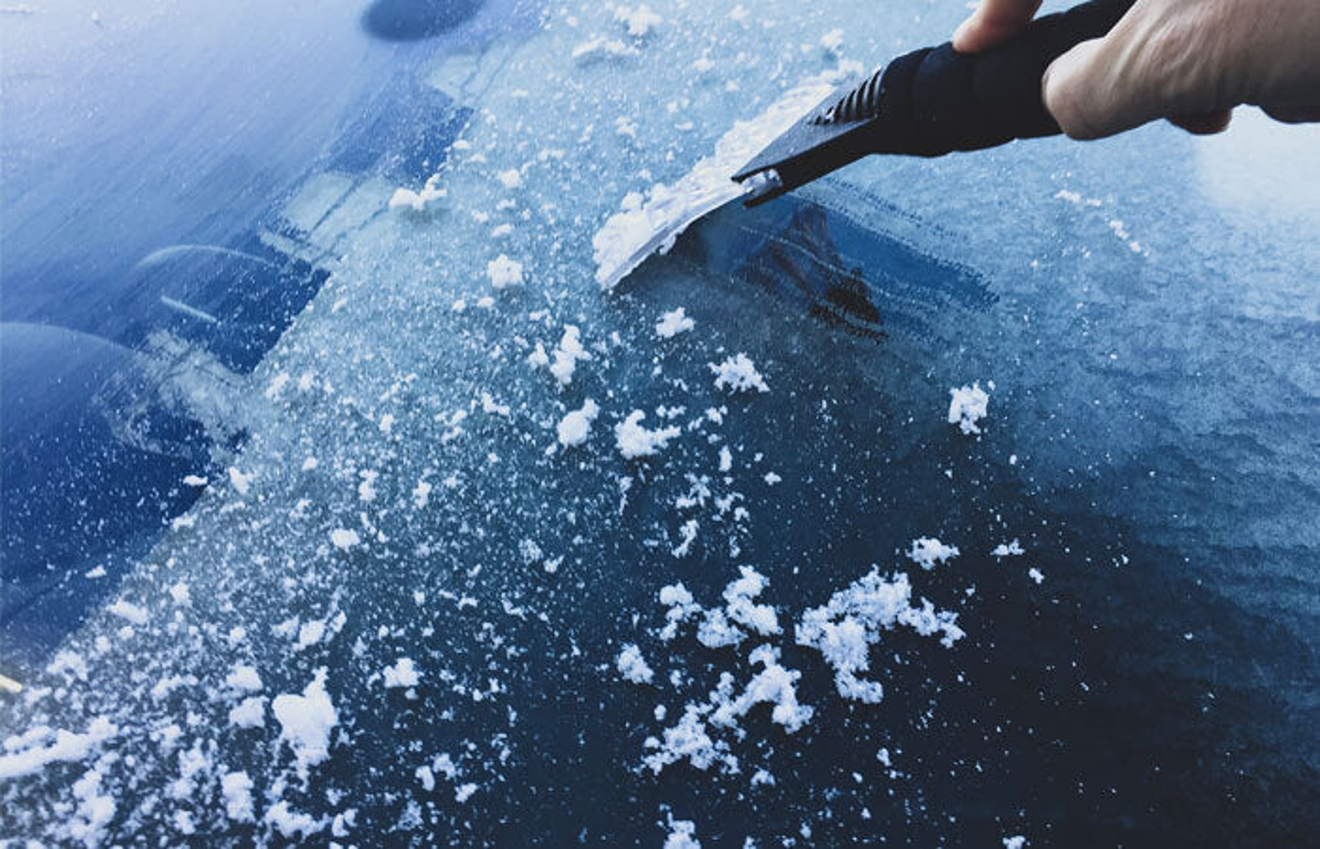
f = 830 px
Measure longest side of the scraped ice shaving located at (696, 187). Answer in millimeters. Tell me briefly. 117 millimetres.
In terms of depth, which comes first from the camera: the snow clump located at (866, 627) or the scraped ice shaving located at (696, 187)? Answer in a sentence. The snow clump is closer.
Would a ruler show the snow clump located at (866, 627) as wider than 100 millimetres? no
